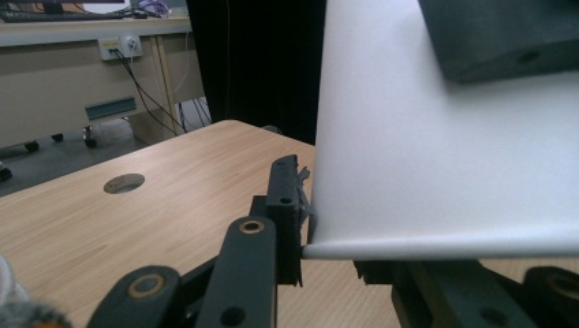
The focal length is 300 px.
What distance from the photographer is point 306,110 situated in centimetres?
133.8

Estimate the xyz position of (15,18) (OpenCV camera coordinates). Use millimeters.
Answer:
(-1131, -602, 1220)

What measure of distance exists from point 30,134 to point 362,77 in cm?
156.8

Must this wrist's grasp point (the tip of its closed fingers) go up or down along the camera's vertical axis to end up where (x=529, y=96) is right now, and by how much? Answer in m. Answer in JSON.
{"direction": "up", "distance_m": 0.021}

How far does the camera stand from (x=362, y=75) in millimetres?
80

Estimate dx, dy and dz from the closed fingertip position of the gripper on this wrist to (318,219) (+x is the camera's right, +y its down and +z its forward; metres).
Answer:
(-0.002, 0.008, -0.032)

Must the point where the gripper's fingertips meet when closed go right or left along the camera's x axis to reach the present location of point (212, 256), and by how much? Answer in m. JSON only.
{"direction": "left", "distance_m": 0.082}

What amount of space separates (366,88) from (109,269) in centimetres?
28.3

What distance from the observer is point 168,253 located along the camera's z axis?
280 millimetres

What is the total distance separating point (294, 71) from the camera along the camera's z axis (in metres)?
1.301

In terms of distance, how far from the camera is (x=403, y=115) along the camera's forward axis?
7.0 cm

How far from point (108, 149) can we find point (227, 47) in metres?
1.046

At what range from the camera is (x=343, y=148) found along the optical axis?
8.0 centimetres

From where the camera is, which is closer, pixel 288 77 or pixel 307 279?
pixel 307 279

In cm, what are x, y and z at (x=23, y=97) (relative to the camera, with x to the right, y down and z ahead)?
(-103.8, -26.0, 114.8)

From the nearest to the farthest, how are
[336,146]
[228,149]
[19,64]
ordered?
[336,146], [228,149], [19,64]

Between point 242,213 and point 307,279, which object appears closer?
point 307,279

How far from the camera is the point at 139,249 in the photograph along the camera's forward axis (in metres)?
0.285

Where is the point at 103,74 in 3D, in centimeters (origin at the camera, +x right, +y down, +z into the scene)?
(-82.7, -39.8, 130.2)

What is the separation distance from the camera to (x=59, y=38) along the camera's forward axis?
3.767ft

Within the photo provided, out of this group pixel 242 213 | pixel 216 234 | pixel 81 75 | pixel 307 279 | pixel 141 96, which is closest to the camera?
pixel 307 279

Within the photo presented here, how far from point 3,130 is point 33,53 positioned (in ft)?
1.050

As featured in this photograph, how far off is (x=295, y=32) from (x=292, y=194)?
1.257 meters

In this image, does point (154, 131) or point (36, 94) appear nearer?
point (36, 94)

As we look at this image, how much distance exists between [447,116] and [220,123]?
0.546 metres

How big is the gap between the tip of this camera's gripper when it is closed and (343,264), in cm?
17.8

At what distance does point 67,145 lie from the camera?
187.3cm
